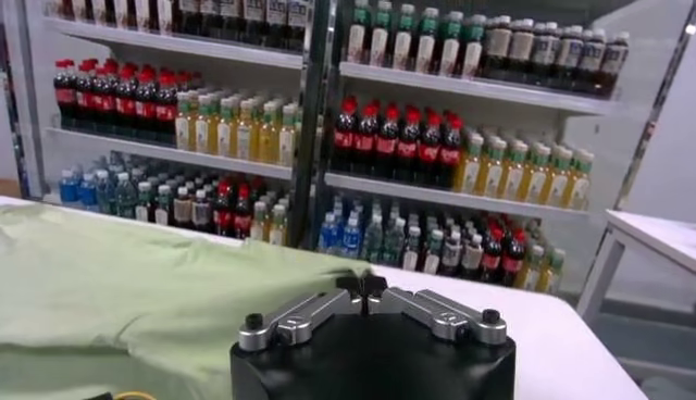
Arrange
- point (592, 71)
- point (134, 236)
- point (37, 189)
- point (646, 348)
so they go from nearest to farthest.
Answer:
point (134, 236) → point (592, 71) → point (646, 348) → point (37, 189)

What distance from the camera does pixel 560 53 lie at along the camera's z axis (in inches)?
43.28

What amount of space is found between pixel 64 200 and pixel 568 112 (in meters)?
1.94

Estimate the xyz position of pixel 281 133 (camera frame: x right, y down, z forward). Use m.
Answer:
(-0.237, -0.239, 1.208)

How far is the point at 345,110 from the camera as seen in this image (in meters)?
1.17

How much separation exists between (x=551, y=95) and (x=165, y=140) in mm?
1284

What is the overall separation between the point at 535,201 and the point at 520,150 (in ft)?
0.60

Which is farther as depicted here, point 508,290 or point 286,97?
point 286,97

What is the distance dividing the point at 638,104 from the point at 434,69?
1.965 ft

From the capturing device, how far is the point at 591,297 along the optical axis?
1047 mm

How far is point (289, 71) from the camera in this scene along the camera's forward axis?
4.693 feet

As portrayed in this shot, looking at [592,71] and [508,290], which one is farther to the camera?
[592,71]

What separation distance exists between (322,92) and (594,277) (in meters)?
0.96

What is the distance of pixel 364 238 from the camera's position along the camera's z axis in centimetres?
126.4

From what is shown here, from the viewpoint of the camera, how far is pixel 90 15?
119.2cm

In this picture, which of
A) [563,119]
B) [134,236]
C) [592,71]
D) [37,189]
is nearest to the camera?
[134,236]

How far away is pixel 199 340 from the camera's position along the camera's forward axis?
31.4cm

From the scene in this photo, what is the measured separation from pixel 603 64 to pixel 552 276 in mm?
696

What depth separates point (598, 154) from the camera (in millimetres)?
1179

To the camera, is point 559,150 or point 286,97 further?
point 286,97

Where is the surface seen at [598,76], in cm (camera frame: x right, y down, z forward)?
(76.9, -39.8, 111.3)

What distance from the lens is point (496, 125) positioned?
146.2cm

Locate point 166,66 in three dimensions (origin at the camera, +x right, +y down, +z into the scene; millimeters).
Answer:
(-751, -558, 1453)
